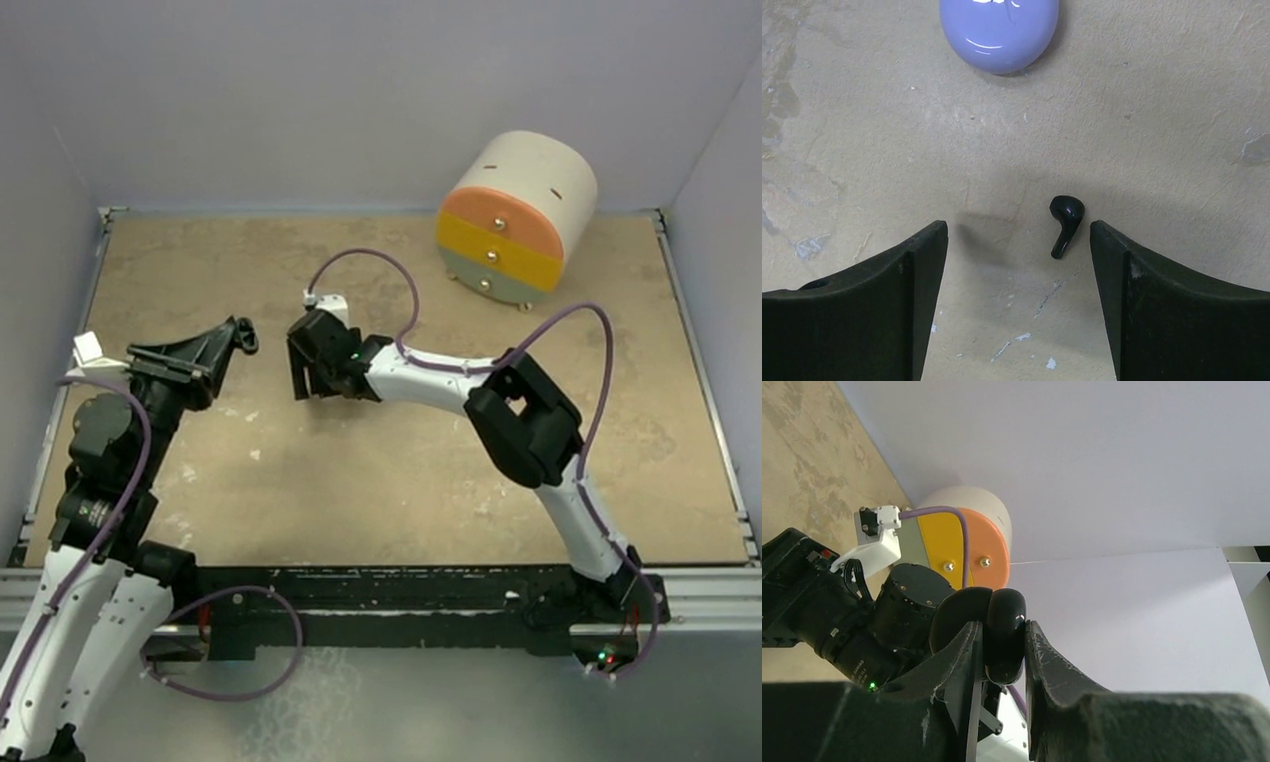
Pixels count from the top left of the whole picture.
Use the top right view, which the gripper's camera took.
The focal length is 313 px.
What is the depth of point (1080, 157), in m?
0.15
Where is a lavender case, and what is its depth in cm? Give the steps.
Position in the image: (998, 31)
Opposite edges: (946, 37), (1052, 37)
Size in the image = 1052 − 946 = 106 px
Physical size ≈ 4.4 cm
Distance = focal length × physical size ÷ size in the image = 313 × 4.4 ÷ 106 = 13.0 cm
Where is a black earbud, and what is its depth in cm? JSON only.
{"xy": [1064, 224], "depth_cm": 14.7}
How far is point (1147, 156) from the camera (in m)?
0.14
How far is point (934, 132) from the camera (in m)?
0.15
